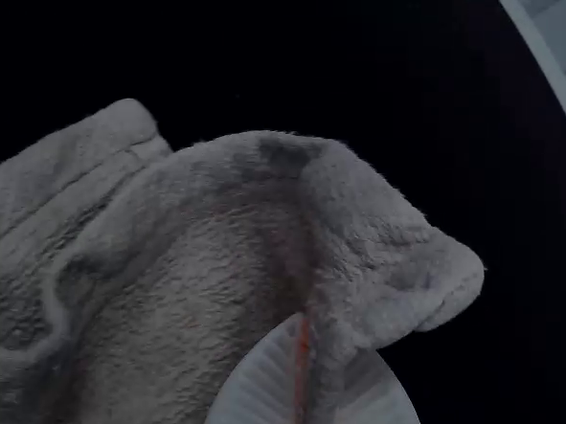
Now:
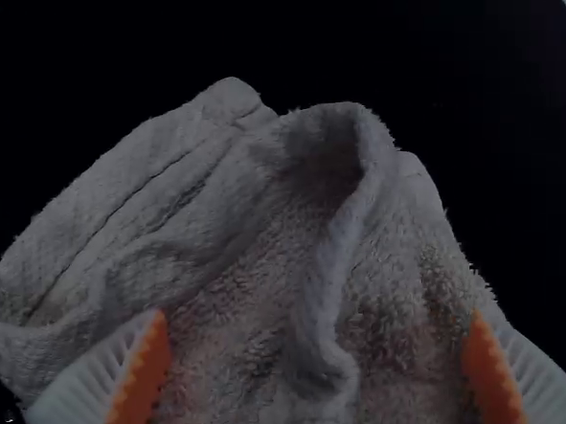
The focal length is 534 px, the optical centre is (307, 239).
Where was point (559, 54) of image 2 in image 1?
[458, 18]
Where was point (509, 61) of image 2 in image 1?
[378, 32]
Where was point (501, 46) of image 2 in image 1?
[369, 16]
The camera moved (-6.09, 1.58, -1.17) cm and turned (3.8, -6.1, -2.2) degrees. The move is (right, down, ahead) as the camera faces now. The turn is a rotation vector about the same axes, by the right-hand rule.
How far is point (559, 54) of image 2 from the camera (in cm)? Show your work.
Match in image 1: (458, 18)
Lens distortion: too large to triangulate
Depth ≈ 45.7 cm
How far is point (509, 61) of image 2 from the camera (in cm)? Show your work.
Match in image 1: (378, 32)
Lens distortion: too large to triangulate
Depth ≈ 34.0 cm
